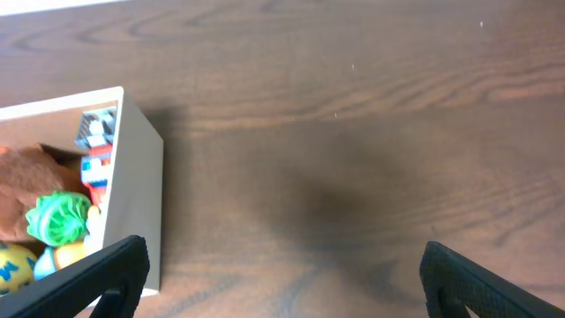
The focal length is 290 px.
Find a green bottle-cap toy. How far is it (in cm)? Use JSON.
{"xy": [56, 217], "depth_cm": 25.8}
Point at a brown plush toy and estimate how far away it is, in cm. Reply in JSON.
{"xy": [33, 176], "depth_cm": 27.1}
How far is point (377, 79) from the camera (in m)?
0.40
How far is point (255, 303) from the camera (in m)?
0.27
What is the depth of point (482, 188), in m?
0.31
